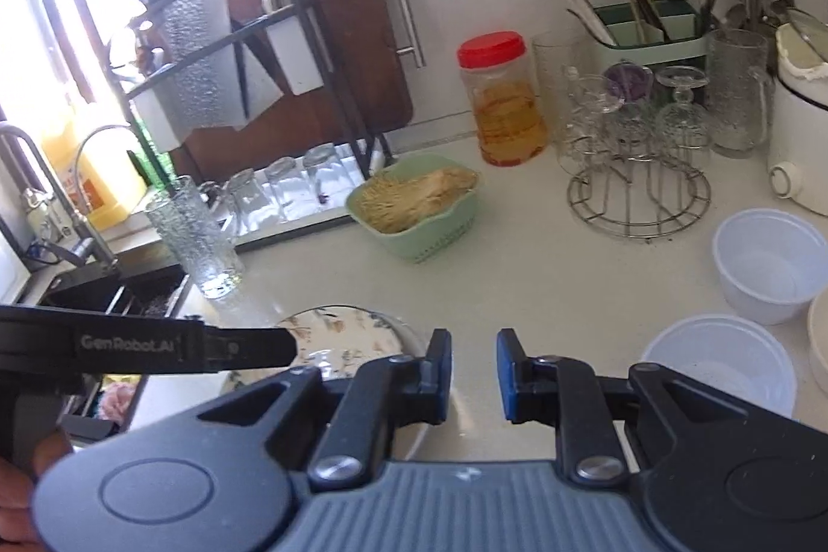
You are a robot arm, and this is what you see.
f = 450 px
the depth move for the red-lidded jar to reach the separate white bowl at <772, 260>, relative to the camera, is closer
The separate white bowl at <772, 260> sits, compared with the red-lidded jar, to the right in the photo.
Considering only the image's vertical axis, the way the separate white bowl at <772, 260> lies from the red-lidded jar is down.
